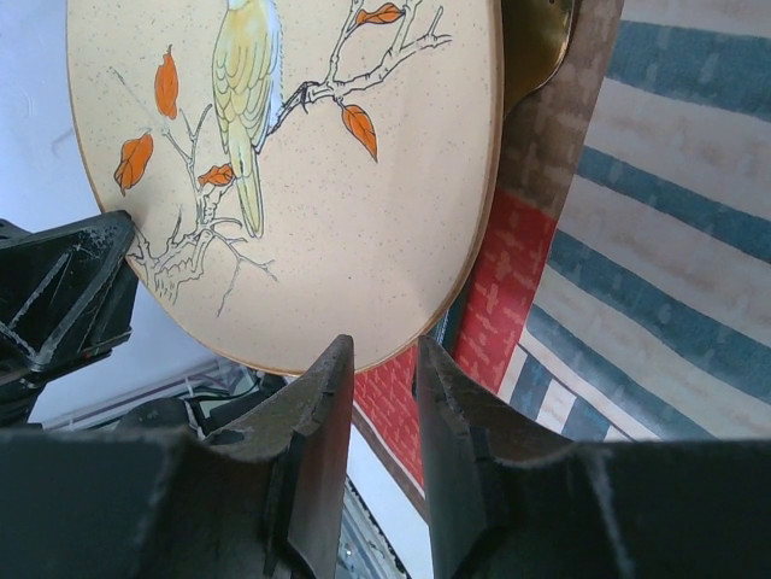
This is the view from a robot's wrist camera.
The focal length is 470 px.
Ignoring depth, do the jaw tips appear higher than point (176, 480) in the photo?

yes

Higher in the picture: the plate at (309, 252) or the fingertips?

the plate at (309, 252)

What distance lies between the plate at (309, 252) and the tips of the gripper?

0.053 m

